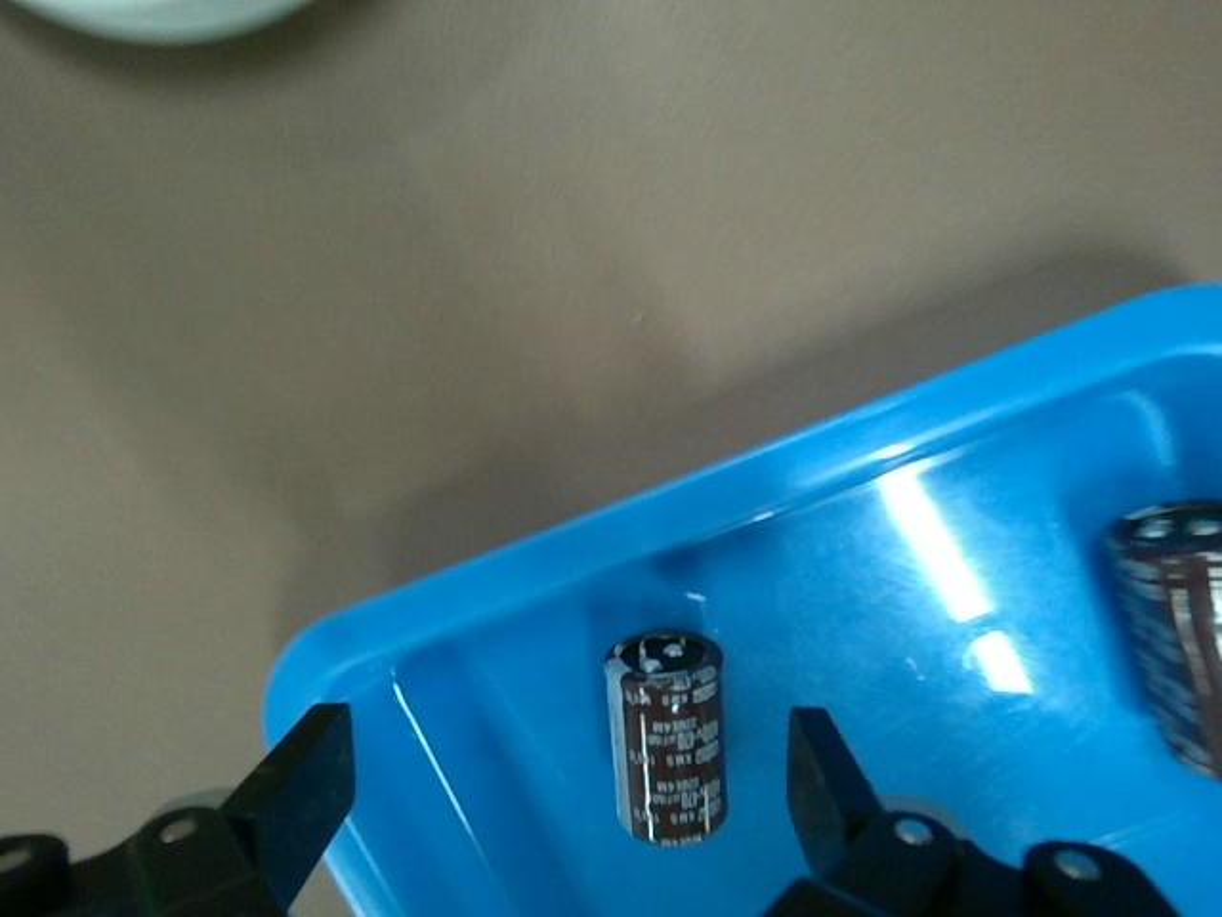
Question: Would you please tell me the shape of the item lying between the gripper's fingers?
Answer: It is shaped like a cylinder.

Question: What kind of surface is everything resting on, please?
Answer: A plain brownish-beige surface.

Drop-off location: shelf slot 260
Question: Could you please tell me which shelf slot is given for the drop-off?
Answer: Shelf slot 260.

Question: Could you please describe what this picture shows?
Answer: A black two-fingered gripper is positioned over a blue plastic tray holding dark brown cylindrical capacitors, with part of a pale rounded object at the top left.

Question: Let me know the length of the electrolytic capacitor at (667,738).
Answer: 53 mm

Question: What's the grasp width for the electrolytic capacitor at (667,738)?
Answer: 28 mm

